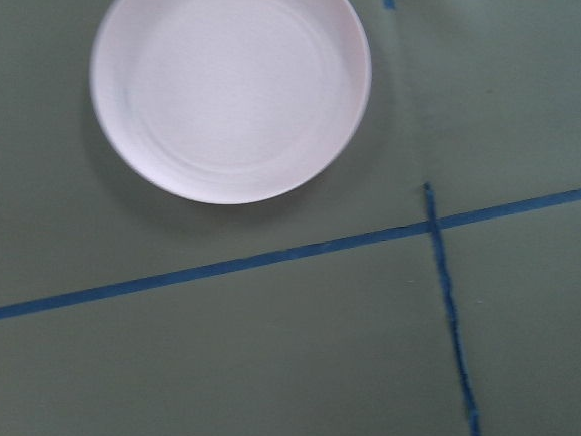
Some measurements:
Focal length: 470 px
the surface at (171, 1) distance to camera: 380 mm
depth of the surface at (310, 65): 387 mm
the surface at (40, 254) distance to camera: 358 mm
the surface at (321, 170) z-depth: 371 mm
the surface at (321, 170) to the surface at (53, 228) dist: 213 mm
